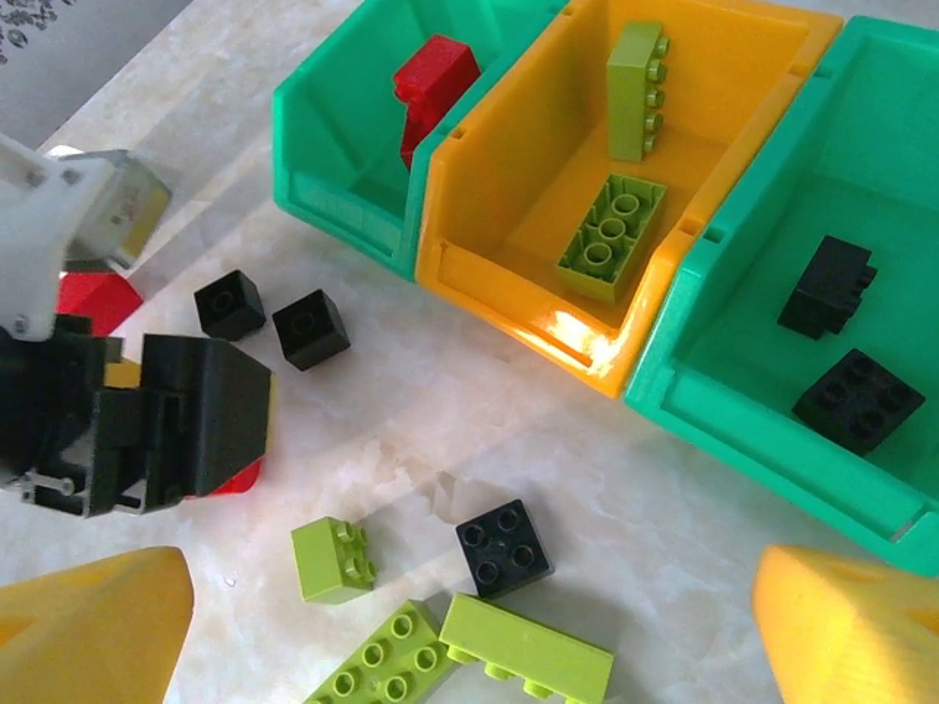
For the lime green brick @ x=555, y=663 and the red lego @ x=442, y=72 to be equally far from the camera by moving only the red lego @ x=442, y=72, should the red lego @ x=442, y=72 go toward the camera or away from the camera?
toward the camera
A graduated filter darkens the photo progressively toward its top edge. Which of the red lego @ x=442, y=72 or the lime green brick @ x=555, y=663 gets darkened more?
the red lego
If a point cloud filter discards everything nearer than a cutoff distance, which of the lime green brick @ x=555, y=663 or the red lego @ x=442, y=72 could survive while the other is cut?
the red lego
